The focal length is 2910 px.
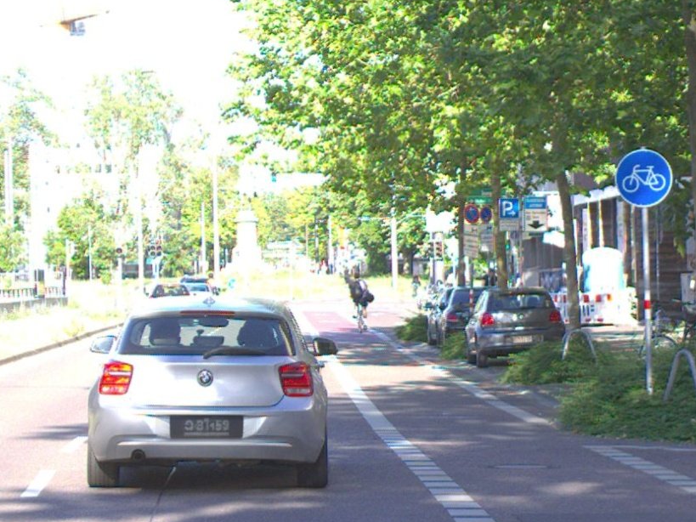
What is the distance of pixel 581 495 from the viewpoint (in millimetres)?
21501

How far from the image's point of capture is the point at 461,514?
768 inches

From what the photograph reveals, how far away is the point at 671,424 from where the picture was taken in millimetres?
30087

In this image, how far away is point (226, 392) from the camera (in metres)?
20.2

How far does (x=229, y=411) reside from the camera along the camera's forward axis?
20.1 meters

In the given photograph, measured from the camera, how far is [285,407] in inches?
797

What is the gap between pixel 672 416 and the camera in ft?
99.4

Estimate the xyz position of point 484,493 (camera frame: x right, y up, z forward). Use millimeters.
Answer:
(1021, -1722, 21681)

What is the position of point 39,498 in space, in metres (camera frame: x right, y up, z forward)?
(-2.21, -1.69, 20.85)

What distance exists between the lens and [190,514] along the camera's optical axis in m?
19.5

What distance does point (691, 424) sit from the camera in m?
29.8

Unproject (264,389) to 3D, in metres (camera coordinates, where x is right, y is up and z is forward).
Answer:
(-0.58, -0.89, 20.24)
